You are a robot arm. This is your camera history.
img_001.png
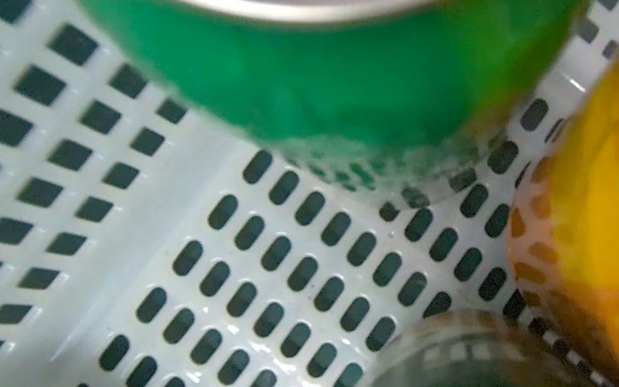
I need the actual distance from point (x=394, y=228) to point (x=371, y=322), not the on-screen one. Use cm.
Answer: 2.7 cm
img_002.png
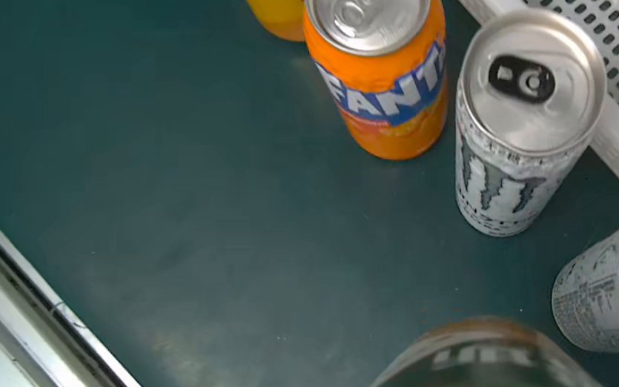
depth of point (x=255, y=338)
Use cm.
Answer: 32.3 cm
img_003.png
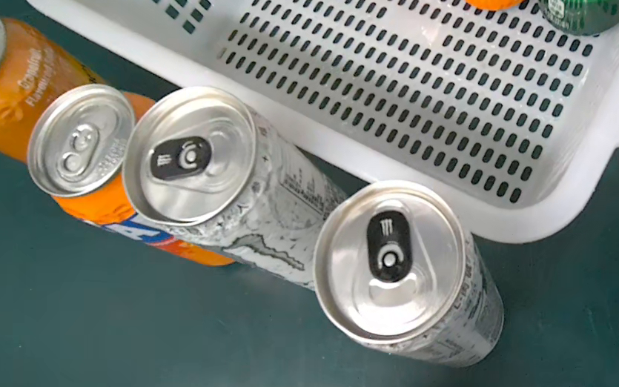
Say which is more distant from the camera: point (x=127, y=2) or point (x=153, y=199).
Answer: point (x=127, y=2)
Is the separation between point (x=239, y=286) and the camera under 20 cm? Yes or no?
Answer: no
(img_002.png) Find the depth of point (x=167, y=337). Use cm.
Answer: 33.5 cm
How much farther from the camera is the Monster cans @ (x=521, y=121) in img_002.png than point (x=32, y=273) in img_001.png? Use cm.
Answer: 3.3 cm
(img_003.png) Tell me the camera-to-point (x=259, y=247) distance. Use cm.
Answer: 23.3 cm
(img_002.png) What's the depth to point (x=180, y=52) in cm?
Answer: 38.9 cm
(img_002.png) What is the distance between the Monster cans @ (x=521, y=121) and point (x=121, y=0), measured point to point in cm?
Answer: 31.8 cm
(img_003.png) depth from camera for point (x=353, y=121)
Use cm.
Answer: 37.0 cm
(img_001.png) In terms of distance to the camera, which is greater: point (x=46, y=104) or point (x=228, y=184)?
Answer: point (x=228, y=184)
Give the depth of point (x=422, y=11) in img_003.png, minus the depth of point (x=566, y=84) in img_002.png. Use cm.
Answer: 21.3 cm
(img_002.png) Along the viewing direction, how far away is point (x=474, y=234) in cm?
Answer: 30.8 cm
